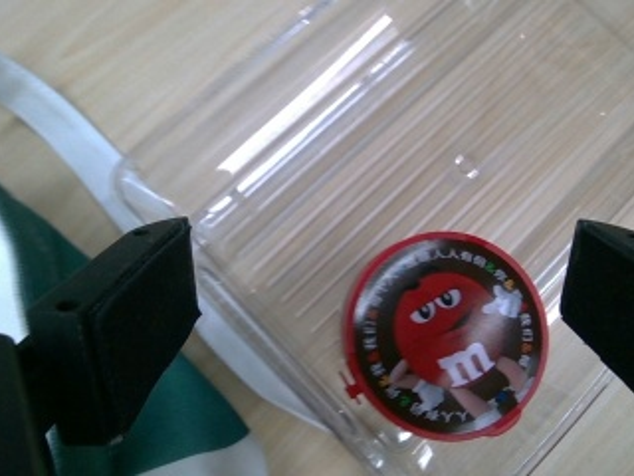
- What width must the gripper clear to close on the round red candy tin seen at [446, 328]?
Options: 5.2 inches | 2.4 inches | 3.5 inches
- 2.4 inches
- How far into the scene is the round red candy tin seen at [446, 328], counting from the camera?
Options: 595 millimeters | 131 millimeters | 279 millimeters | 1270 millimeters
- 131 millimeters
